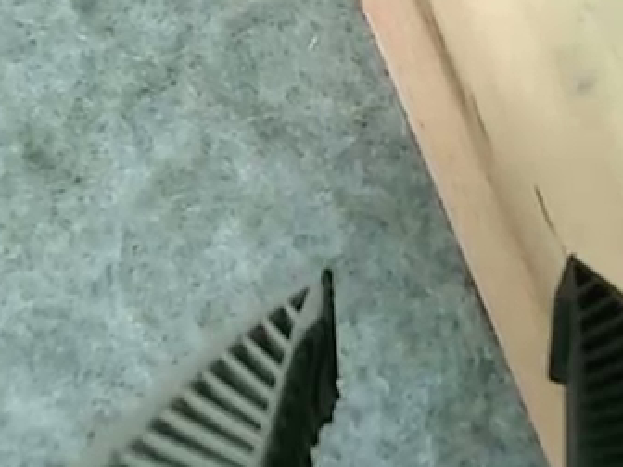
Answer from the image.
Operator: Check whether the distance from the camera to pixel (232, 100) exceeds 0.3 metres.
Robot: No
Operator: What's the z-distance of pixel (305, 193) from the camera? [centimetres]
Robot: 17.0 centimetres
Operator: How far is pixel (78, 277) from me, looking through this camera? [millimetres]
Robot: 184 millimetres
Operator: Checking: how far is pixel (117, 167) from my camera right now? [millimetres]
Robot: 184 millimetres
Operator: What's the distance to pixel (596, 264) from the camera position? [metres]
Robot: 0.149 metres
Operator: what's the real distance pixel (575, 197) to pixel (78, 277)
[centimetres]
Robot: 10.4 centimetres
